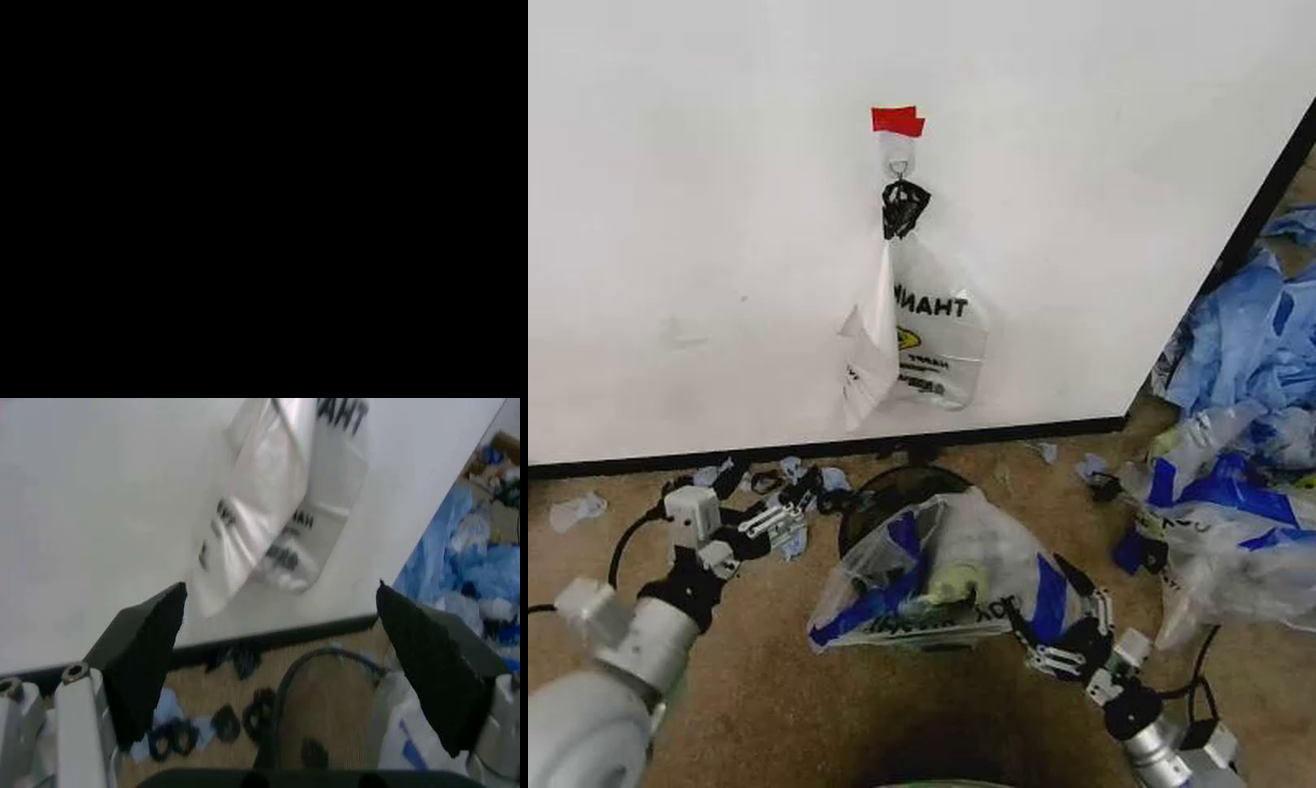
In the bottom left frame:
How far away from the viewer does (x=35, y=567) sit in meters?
0.354

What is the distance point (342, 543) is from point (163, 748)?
477mm

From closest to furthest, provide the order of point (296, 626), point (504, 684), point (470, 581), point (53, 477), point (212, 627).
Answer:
point (504, 684)
point (53, 477)
point (212, 627)
point (296, 626)
point (470, 581)

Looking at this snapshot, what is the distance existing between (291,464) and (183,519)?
17.5 centimetres

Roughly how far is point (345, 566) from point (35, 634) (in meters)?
0.613

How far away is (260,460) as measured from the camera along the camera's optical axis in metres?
0.353

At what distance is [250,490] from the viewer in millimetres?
372

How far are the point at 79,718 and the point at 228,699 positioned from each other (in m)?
0.532

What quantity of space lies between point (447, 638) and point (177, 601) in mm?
105

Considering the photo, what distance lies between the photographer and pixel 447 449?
22.59 inches

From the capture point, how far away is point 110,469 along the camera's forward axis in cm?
32.9

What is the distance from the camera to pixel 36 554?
1.133 feet

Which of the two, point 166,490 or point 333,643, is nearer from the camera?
point 166,490

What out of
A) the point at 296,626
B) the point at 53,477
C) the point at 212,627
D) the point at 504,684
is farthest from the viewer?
the point at 296,626

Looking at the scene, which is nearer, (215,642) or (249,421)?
(249,421)

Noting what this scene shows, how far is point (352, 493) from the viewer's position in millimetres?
452

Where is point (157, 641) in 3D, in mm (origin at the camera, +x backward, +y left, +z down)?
(-102, 39, 14)

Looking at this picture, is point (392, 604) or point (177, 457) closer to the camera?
point (392, 604)

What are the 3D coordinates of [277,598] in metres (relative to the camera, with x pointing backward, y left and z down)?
(-0.597, -0.041, 0.008)

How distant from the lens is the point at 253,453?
1.155ft

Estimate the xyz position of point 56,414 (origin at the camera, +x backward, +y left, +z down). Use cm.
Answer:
(-28.2, 21.9, -14.4)

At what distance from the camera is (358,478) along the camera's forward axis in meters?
0.440

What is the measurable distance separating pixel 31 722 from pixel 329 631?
0.751 meters
